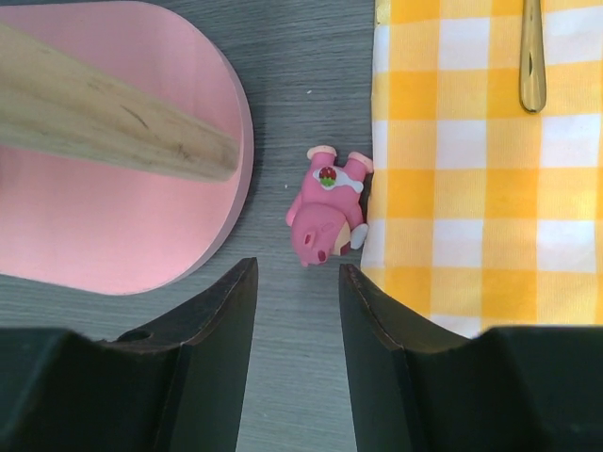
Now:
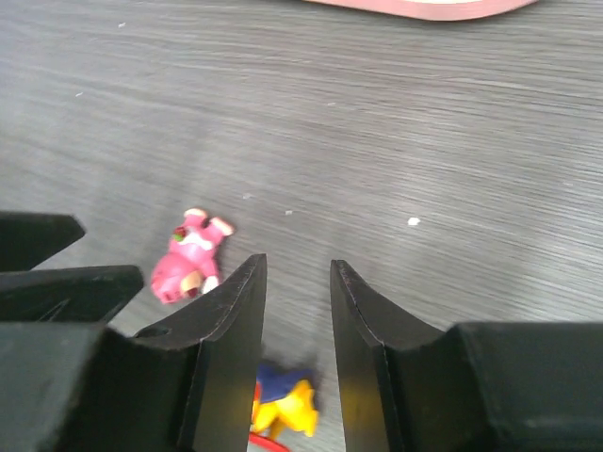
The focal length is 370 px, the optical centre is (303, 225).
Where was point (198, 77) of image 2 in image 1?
out of view
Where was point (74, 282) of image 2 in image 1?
moved
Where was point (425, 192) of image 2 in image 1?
hidden
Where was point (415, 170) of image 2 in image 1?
hidden
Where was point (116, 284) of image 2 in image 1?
moved
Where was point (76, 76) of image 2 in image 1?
out of view
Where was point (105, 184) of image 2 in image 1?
out of view
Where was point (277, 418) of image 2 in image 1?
out of view
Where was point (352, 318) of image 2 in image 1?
on the gripper
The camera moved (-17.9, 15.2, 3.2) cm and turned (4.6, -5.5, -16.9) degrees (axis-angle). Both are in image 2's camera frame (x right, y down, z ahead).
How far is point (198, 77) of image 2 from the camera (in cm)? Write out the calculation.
In image 1: out of view, so can't triangulate
Depth by eye ≈ 28.7 cm
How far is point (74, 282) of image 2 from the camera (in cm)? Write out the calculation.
In image 1: it moved, so can't triangulate
Depth by eye ≈ 15.6 cm
